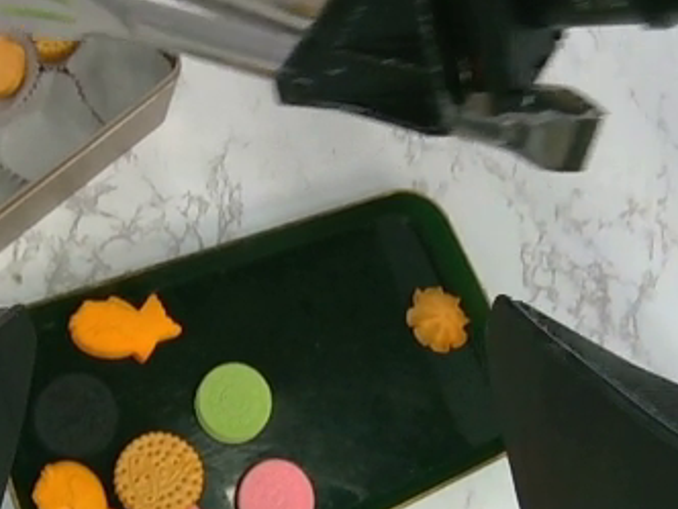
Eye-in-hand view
In this picture, how far from the camera is the surface at [309, 35]? Around 27.9 centimeters.
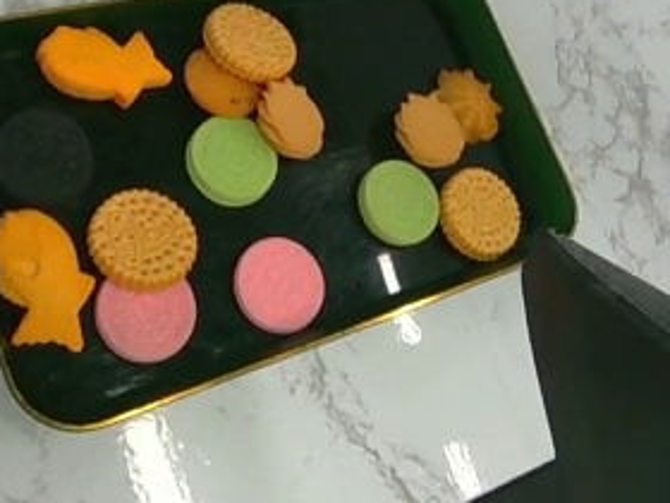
In this picture, how far from the camera is the surface at [336, 415]? Around 44.9 centimeters.
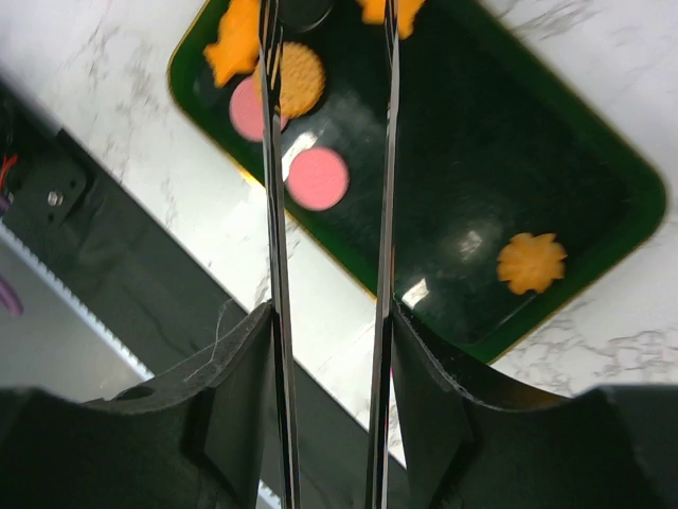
In this picture, how far from the camera is the surface at [491, 417]? Around 5.1 centimeters.
